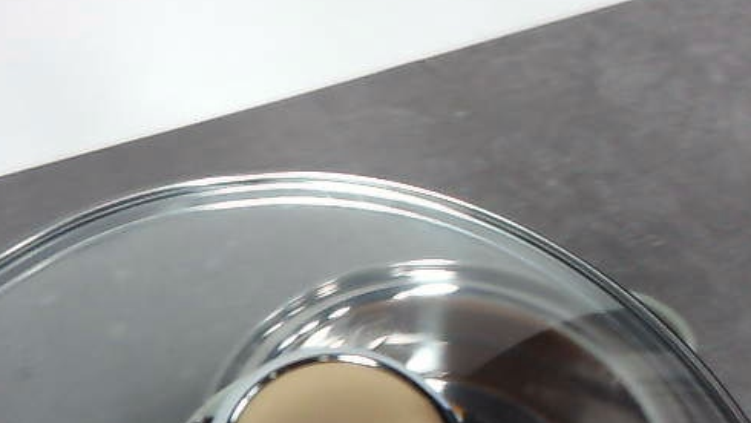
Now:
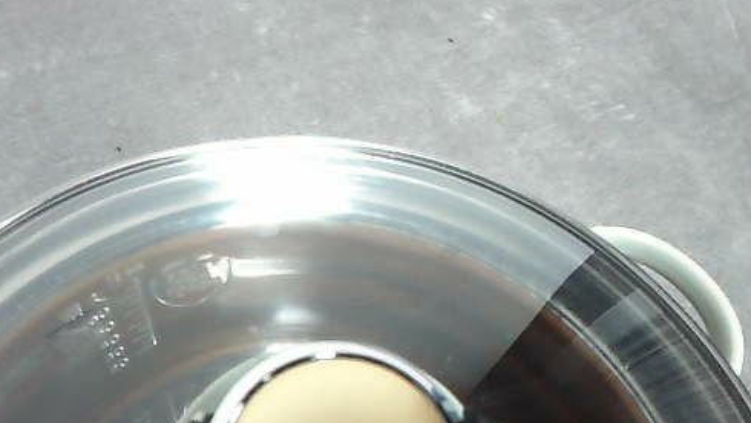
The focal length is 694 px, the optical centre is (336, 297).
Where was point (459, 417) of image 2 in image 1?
on the gripper
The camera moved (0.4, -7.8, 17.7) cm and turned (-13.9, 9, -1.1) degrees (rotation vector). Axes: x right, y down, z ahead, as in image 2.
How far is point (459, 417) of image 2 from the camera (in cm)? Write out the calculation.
In image 1: it moves with the camera, so can't triangulate
Depth ≈ 12.2 cm
